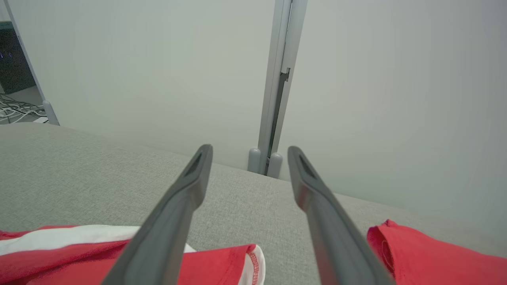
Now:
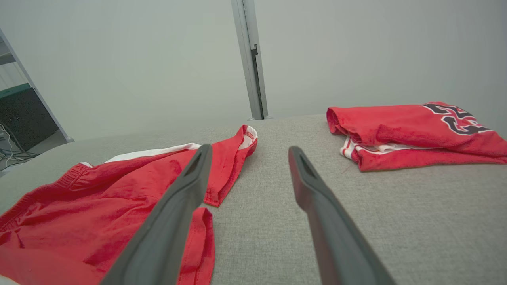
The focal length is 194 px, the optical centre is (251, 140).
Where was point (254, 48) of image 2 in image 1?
[285, 72]
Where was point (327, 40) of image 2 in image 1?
[380, 92]
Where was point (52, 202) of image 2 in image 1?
out of view
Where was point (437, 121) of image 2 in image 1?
out of view
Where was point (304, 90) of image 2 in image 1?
[329, 139]
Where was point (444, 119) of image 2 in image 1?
out of view
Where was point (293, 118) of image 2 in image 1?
hidden
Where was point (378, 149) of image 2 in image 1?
out of view
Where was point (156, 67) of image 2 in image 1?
[159, 57]
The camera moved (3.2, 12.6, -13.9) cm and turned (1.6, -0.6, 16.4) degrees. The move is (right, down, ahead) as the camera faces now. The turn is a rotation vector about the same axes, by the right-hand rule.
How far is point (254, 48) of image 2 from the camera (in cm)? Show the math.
In image 1: (285, 72)
Lens distortion: small
With the camera's turn undone = (285, 72) rotated by (-1.6, 0.6, -16.4) degrees = (267, 71)
Shift in y = 71 - 48 = 23 px
Pixels from centre = 71 - 140 = -69 px
Depth = (focal length · move down - pixels from centre · move ahead) / shift = (194 · 12.6 - (-69) · (-13.9)) / 23 = (2444.4 - 959.1) / 23 = 1485.3 / 23 = 64.6 cm
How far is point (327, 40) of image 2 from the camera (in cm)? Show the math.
In image 1: (380, 92)
Lens distortion: small
With the camera's turn undone = (380, 92) rotated by (-1.6, 0.6, -16.4) degrees = (364, 63)
Shift in x = 364 - 327 = 37 px
Pixels from centre = 364 - 251 = 113 px
Depth = (focal length · move right - pixels from centre · move ahead) / shift = (194 · 3.2 - 113 · (-13.9)) / 37 = (620.8 - (-1570.7)) / 37 = 2191.5 / 37 = 59.2 cm
